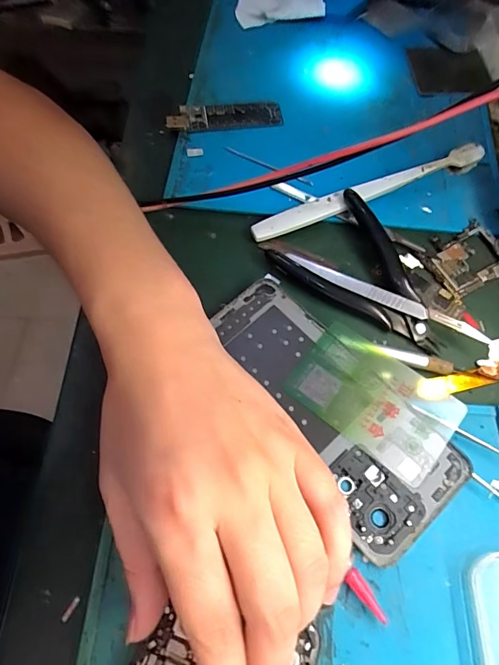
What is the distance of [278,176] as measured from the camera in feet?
0.800

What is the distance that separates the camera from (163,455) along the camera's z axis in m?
0.149

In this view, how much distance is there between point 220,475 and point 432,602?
0.129 m

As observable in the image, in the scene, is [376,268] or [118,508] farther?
[376,268]

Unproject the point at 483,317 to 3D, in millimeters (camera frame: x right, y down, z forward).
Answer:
(149, -10, 256)

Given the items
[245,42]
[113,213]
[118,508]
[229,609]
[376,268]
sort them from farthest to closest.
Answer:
[245,42] > [376,268] > [113,213] > [118,508] > [229,609]

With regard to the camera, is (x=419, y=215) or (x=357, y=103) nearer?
(x=419, y=215)

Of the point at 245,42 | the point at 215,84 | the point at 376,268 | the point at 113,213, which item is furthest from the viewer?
the point at 245,42

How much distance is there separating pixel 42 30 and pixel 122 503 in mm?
972

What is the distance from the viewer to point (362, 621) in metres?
0.185

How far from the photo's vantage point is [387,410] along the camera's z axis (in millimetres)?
218

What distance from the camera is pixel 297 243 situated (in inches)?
10.96

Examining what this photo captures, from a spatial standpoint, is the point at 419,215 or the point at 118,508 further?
the point at 419,215

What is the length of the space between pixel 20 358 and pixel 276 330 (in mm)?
1113

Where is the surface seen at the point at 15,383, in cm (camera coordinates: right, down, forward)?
(-65.8, 14.5, 113.3)

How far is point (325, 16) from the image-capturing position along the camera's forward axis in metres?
0.369

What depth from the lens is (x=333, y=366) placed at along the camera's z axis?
229 millimetres

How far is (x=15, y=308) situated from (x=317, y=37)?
1035 mm

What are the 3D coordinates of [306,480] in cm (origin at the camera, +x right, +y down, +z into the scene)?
(2.3, 6.1, 16.5)

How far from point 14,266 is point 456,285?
3.856 feet

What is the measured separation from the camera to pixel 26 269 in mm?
1107

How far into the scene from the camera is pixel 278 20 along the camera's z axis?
0.377 meters

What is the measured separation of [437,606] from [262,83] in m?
0.384
